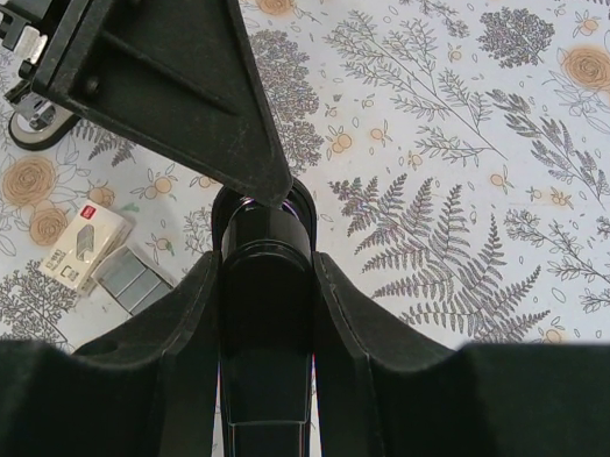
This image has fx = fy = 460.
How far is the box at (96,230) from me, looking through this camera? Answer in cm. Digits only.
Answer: 29.1
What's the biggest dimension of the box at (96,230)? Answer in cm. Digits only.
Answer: 5.3
